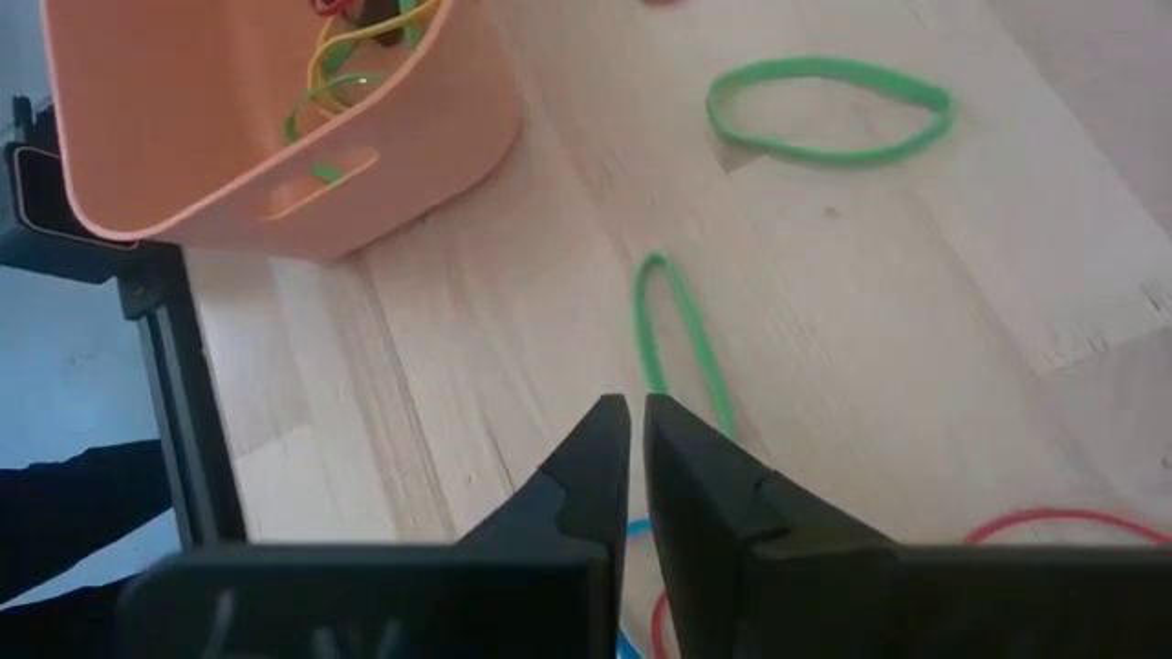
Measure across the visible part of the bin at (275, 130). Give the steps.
Physical span ≈ 14.8 cm
Edges: (59, 129), (519, 129)
Span in pixels = 519 − 59 = 460 px
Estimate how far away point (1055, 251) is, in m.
0.169
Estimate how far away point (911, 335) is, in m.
0.177
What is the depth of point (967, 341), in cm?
17.2
